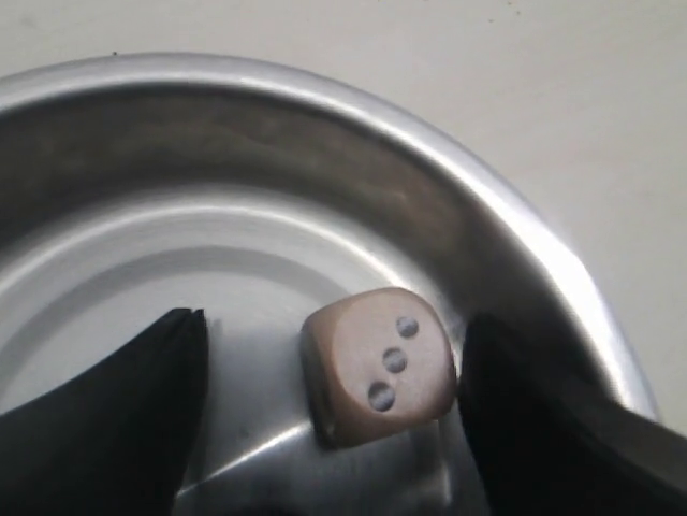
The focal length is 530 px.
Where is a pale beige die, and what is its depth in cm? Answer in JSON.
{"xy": [381, 367], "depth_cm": 11.0}
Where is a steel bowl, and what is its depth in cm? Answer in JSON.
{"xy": [515, 226], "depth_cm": 11.7}
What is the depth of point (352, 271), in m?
0.147
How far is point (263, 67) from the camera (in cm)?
12.8
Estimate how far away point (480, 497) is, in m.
0.129
